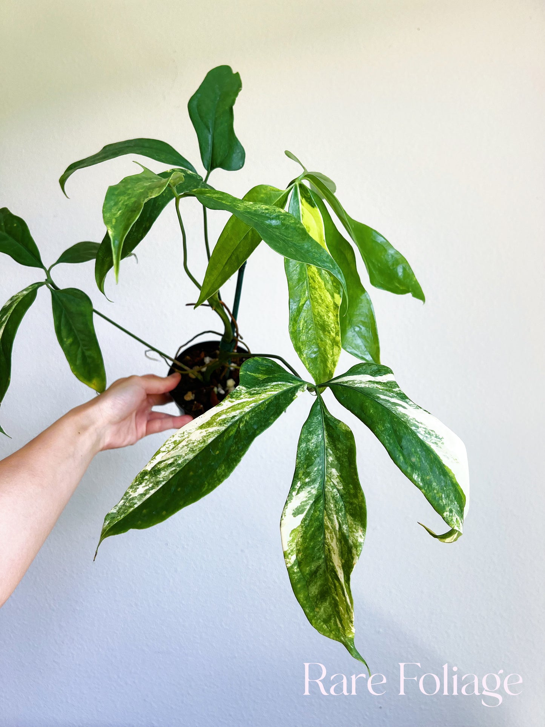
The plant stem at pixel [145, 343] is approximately 0.005 metres in width.
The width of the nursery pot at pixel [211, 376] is 0.098 metres.
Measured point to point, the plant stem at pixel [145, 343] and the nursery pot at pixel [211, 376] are 0.093 metres apart.
